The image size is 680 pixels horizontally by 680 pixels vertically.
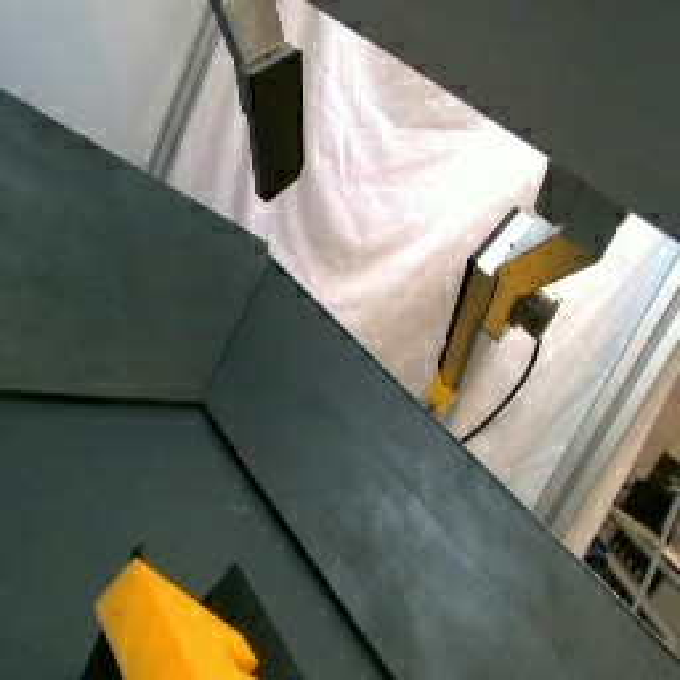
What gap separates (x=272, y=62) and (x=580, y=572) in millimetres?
463

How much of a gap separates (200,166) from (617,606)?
92.1 centimetres

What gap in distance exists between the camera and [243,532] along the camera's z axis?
41.0 centimetres

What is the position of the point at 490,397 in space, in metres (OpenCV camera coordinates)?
(0.221, 0.057, 0.580)

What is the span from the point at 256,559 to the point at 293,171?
316 mm

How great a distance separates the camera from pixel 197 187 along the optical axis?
3.039 ft

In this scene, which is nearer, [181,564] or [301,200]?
[181,564]

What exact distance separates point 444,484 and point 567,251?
40.9cm

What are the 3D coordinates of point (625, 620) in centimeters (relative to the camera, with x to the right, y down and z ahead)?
(28.3, 20.0, 39.7)

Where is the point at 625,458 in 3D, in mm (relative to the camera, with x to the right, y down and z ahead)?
(346, 102, 485)

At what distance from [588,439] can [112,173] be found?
0.59 m

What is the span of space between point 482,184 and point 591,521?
1.225 ft

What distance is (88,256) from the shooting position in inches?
16.58

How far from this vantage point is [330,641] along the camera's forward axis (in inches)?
14.67

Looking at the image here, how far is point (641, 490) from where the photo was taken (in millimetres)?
3710

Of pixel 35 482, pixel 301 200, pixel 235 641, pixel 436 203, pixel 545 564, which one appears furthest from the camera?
pixel 301 200

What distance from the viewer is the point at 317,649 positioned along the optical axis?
357 millimetres

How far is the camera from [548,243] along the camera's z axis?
91 mm

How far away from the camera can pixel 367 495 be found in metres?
0.46

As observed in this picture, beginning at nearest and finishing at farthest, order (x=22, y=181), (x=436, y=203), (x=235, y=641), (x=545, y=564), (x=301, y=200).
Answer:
(x=235, y=641)
(x=22, y=181)
(x=545, y=564)
(x=436, y=203)
(x=301, y=200)

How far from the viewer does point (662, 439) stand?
3.95m

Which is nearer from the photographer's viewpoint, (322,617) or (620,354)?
(322,617)
